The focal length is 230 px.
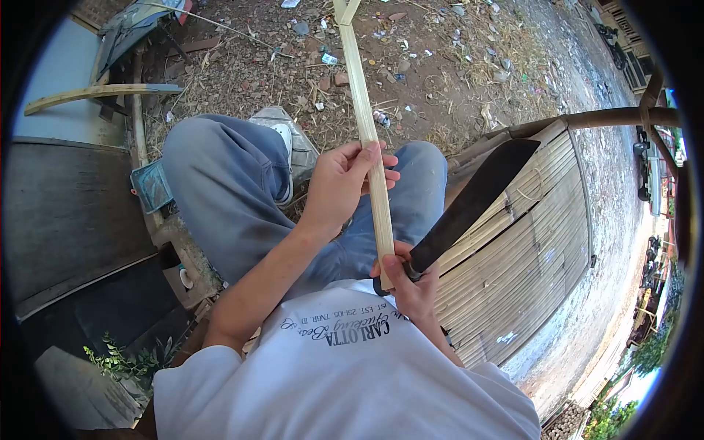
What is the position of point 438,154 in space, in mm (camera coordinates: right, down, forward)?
(209, -146, 484)

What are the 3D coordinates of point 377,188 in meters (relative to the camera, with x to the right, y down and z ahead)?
(0.034, -0.033, 0.263)

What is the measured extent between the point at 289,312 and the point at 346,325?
3.38 inches

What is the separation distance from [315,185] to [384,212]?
0.086 meters

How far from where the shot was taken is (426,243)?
238 millimetres

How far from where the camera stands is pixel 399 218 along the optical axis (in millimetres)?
423

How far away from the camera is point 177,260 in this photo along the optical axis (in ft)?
3.428

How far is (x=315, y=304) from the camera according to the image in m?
0.322

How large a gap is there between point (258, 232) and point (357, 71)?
25.5 cm

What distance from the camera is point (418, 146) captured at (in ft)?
1.556

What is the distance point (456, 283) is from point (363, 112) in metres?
0.511

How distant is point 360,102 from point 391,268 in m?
0.207

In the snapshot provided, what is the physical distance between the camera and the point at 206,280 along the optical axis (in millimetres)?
1020

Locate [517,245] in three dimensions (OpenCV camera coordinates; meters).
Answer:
(0.535, 0.090, 0.565)

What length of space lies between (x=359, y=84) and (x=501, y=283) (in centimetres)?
68.1

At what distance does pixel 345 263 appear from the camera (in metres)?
0.387

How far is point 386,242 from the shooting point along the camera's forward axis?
0.871ft

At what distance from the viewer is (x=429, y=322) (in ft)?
0.921
